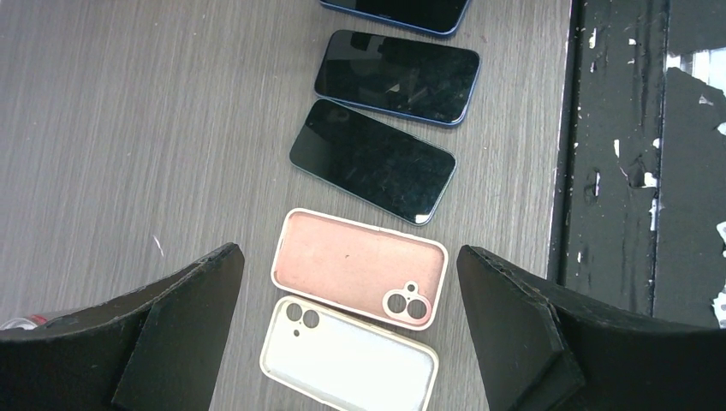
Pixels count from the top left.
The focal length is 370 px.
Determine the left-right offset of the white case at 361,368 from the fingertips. Around 0.002 m to the right.
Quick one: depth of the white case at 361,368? About 0.317 m.
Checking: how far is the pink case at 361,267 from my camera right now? I'd say 0.328 m.
